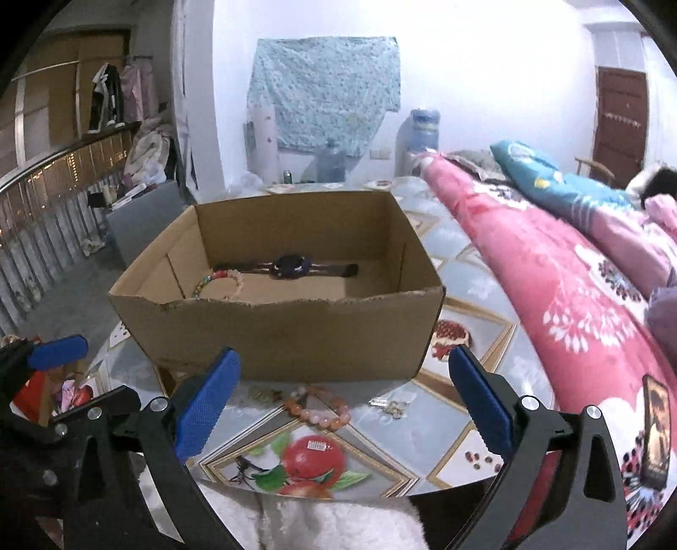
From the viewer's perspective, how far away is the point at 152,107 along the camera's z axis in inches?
60.76

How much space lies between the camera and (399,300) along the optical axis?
17.8cm

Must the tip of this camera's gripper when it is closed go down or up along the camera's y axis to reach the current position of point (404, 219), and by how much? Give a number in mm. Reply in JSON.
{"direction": "up", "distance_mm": 102}

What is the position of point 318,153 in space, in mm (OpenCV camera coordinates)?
(-228, -1095, 2094)

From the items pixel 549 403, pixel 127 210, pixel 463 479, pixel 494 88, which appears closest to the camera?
pixel 463 479

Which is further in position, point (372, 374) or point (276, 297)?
point (276, 297)

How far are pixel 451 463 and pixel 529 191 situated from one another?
30.48 inches

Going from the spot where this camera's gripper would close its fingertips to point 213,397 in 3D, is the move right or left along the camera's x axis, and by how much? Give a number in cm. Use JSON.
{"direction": "left", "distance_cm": 4.8}

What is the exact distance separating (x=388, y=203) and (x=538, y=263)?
0.26 meters

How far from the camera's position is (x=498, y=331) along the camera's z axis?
26.2 cm

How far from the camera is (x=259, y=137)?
1.90 meters

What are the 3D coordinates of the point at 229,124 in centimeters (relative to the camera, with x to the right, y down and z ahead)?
(-92.5, -123.2, 166.8)

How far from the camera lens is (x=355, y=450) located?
0.18 meters

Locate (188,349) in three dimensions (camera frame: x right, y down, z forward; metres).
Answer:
(-0.152, 0.069, 0.214)

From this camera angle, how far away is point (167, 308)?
0.18 meters

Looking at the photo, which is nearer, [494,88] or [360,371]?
[360,371]

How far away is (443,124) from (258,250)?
87.11 inches

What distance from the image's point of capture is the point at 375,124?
1.96 metres

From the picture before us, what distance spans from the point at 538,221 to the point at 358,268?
475 millimetres

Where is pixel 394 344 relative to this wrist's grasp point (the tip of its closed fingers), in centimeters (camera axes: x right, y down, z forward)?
(4.0, 1.8, 7.9)

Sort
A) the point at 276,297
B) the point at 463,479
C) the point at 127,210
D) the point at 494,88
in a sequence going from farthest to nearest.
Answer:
the point at 494,88
the point at 127,210
the point at 276,297
the point at 463,479

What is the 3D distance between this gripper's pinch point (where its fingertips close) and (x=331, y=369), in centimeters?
11.2

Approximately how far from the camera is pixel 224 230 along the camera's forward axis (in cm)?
36.5

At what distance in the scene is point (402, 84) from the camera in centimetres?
171.5

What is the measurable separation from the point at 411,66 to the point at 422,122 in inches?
22.42

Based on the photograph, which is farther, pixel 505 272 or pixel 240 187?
pixel 240 187

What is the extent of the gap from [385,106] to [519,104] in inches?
51.58
